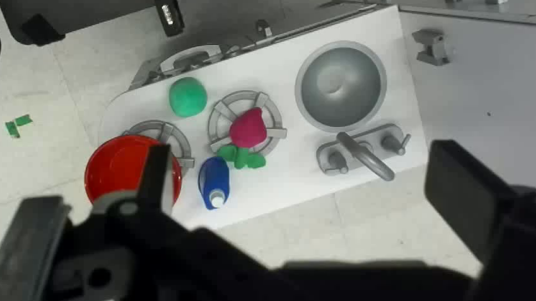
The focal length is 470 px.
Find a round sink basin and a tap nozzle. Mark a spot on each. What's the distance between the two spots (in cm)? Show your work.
Round sink basin: at (342, 85), depth ≈ 89.0 cm
Tap nozzle: at (365, 157), depth ≈ 75.3 cm
Offset in the image plane ≈ 12.3 cm
Depth offset = 89.0 − 75.3 = 13.7 cm
Distance = √(offset in the image plane² + depth offset²) = √(12.3² + 13.7²) = 18.4 cm
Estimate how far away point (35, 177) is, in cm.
133.2
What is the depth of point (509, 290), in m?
0.078
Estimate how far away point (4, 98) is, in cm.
126.6
